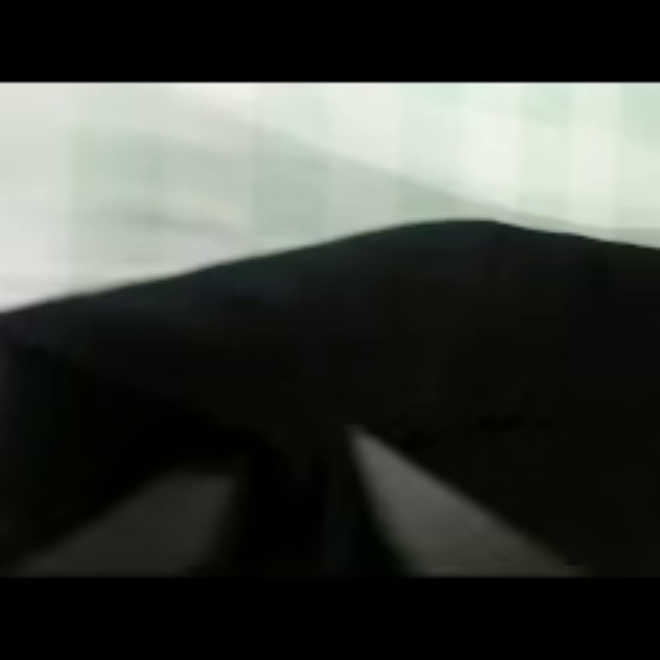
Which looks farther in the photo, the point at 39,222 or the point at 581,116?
the point at 581,116

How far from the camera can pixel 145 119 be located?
0.293m

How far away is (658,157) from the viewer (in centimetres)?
43.7

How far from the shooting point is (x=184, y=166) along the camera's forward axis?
30.3 centimetres

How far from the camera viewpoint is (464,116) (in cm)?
36.8

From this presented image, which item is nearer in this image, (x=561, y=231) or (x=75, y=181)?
(x=75, y=181)

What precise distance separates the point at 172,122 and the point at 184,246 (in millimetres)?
52

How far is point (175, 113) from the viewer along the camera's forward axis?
0.980 feet

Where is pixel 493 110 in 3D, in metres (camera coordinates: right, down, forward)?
(0.099, -0.123, 0.376)

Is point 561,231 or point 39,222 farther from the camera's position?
point 561,231

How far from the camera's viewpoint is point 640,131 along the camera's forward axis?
1.406 ft

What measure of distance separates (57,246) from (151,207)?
42mm

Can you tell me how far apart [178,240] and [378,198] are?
104 mm

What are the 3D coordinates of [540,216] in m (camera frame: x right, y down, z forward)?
(0.131, -0.070, 0.397)

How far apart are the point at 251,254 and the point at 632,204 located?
0.253 metres

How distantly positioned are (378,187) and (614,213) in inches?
6.58

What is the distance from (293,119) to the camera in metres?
0.324

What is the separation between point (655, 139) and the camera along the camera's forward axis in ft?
1.428

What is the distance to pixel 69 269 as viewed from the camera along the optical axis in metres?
0.283

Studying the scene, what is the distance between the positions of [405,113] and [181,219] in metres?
0.128

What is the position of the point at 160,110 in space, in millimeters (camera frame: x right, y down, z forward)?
(-61, -97, 296)
